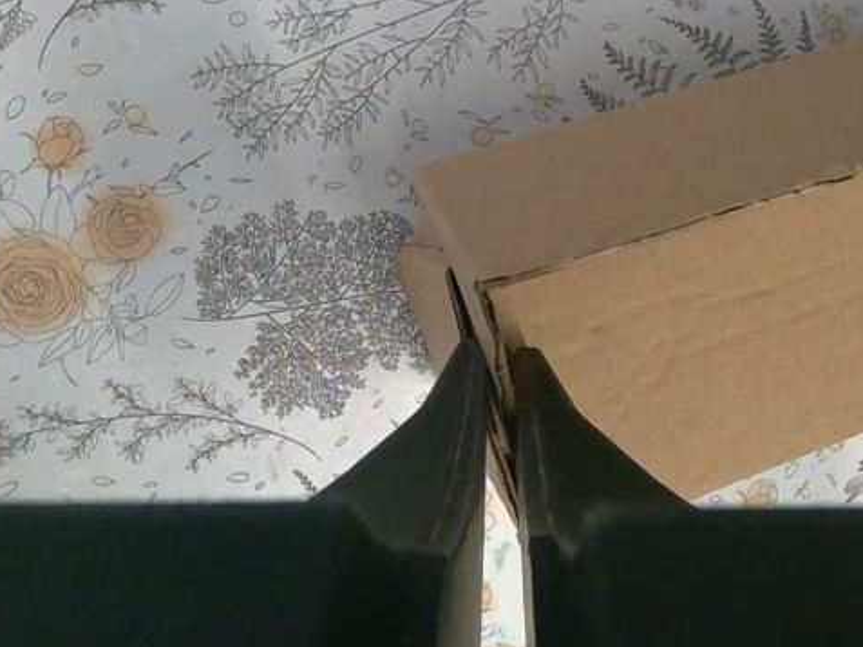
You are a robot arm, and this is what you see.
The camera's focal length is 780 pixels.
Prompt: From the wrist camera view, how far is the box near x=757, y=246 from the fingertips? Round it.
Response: about 5 cm

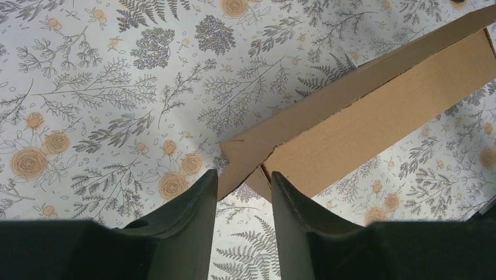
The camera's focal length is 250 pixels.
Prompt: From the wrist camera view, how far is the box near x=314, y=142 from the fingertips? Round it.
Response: about 7 cm

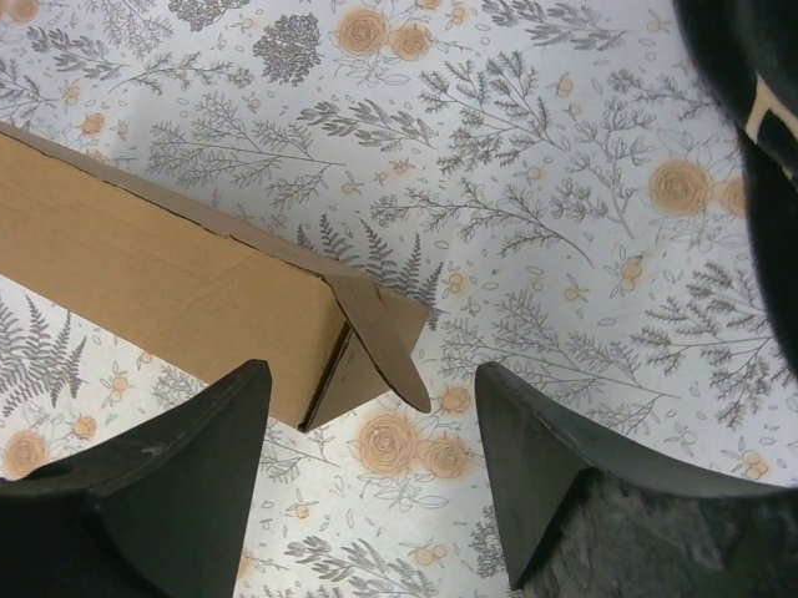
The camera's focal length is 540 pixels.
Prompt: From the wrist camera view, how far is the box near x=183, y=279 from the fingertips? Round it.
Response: about 10 cm

